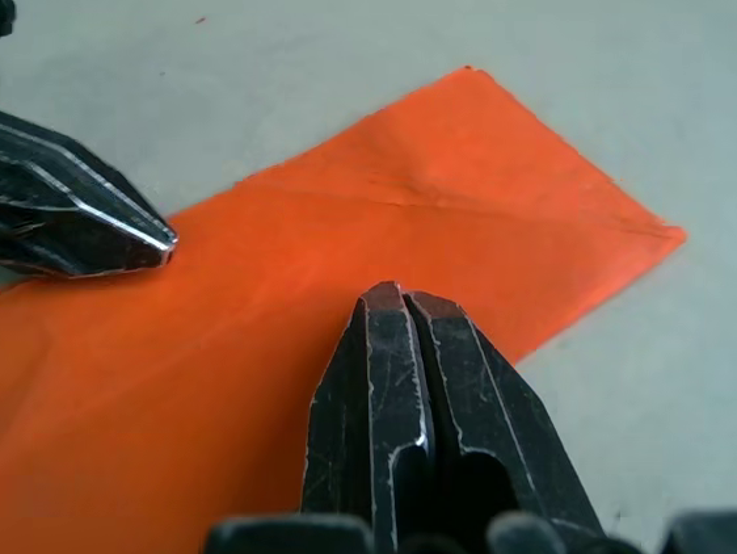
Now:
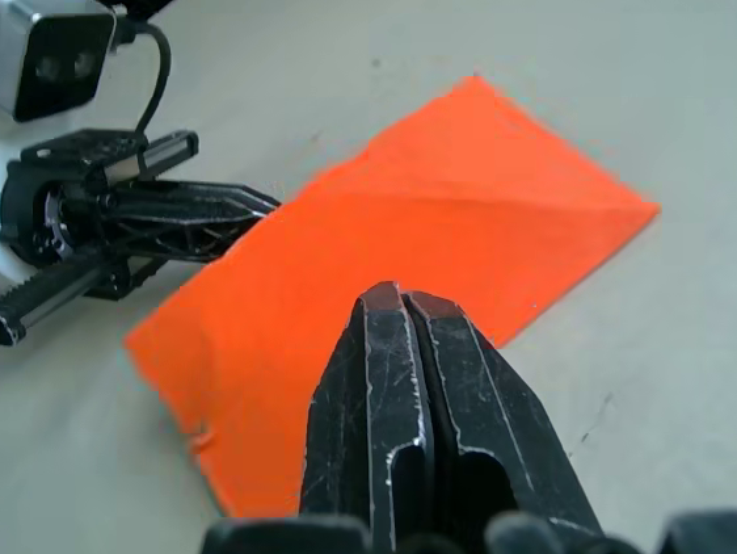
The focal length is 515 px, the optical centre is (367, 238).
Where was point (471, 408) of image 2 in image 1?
on the gripper
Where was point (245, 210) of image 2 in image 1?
moved
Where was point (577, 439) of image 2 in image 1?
hidden
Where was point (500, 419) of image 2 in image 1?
on the gripper
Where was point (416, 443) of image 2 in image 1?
on the gripper
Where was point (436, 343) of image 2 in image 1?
on the gripper
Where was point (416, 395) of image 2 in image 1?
on the gripper
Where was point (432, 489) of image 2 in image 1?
on the gripper
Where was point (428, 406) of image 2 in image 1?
on the gripper
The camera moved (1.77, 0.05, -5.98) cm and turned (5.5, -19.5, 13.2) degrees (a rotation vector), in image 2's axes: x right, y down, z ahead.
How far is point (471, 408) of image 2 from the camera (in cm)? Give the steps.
Same point in image 1: it moves with the camera, so can't triangulate
Estimated depth ~ 6.3 cm
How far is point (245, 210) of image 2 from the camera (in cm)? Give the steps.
Same point in image 1: it moved, so can't triangulate
Estimated depth ~ 18.1 cm
